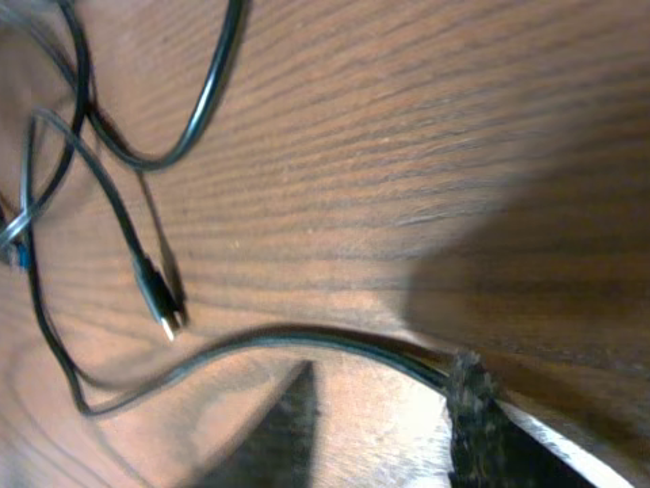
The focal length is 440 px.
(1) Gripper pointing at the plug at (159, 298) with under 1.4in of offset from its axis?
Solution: no
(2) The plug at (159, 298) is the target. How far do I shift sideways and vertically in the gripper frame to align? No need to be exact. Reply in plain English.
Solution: Aligning the claw with the plug at (159, 298) in gripper coordinates takes 8cm left and 2cm down.
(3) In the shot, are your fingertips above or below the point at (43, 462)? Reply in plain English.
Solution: In the shot, the fingertips are above the point at (43, 462).
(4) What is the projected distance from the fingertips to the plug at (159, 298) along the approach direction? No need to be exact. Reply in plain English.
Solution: To be level with the plug at (159, 298), the gripper must still advance 7cm.
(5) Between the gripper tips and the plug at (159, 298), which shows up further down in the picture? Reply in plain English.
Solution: The gripper tips are further down in the picture.
